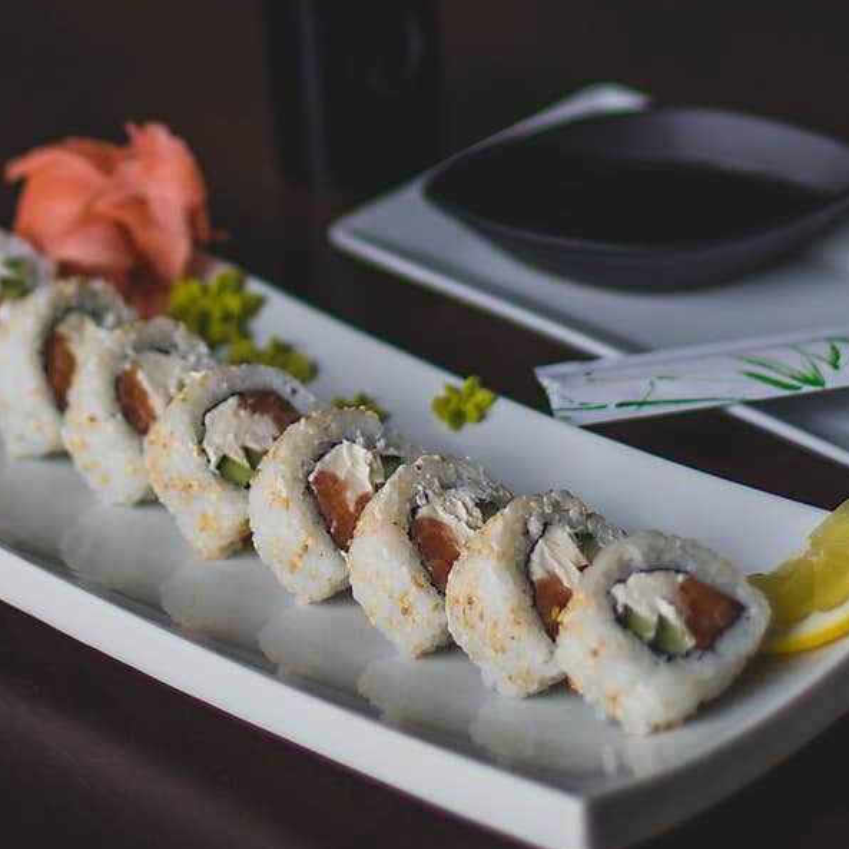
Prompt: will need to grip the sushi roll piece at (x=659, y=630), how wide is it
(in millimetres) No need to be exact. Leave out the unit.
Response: 42

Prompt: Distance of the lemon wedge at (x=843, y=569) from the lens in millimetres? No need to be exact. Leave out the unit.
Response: 697

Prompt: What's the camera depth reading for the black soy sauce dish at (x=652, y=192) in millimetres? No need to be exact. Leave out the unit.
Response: 863

